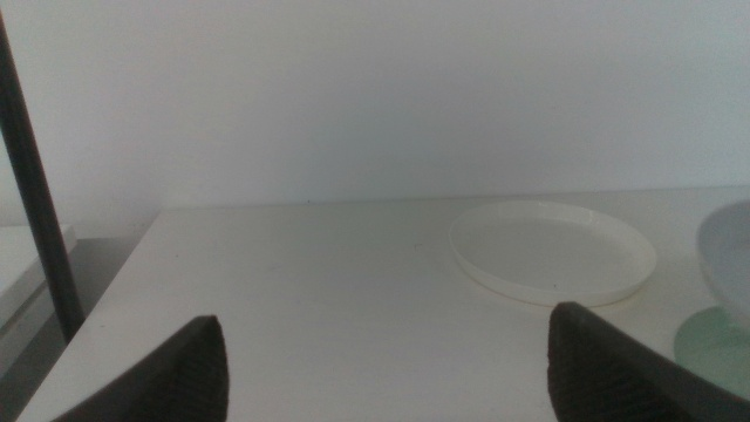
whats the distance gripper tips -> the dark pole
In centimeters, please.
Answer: approximately 40cm
